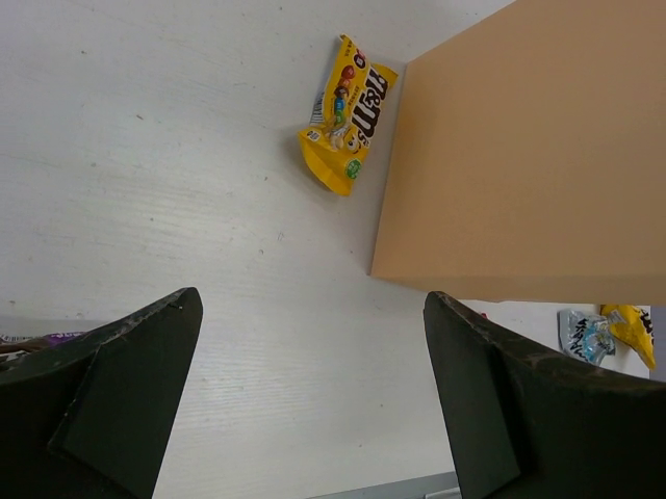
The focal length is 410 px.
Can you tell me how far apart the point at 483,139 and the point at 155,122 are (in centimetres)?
22.1

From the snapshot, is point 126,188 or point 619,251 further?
point 126,188

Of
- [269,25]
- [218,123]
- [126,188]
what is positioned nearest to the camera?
[126,188]

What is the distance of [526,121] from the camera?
0.252 metres

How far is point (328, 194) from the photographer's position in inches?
13.30

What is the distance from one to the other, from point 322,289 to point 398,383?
0.118 metres

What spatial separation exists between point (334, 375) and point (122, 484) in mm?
251

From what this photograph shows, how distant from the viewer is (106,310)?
0.252 metres

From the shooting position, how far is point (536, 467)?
0.234 feet

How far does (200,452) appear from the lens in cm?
27.8

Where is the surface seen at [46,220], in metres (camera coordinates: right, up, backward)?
(-0.164, 0.019, -0.237)

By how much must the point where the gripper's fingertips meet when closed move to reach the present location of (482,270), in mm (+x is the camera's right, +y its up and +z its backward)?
(106, 6, -111)

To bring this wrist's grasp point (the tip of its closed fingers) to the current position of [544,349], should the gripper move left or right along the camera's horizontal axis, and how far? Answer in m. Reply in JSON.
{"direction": "right", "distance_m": 0.054}

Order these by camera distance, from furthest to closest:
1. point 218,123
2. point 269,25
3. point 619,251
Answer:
point 269,25 > point 218,123 > point 619,251

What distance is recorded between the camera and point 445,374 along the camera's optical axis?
0.403ft

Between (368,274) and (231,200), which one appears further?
(368,274)

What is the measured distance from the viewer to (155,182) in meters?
0.269

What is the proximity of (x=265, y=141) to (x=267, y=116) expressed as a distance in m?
0.020

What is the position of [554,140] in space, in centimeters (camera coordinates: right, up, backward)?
(13.2, 6.5, -23.3)

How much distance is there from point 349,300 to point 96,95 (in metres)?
0.234

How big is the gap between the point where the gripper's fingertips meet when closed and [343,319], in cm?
19.8

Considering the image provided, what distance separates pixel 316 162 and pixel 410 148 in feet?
0.292

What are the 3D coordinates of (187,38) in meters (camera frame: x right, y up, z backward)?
(-0.096, 0.150, -0.282)

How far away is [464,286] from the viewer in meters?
0.307

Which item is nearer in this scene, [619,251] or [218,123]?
[619,251]

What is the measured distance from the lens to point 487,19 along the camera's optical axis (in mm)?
305

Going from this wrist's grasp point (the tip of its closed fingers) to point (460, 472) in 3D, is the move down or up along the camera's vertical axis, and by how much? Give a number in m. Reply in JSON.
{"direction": "down", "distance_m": 0.043}
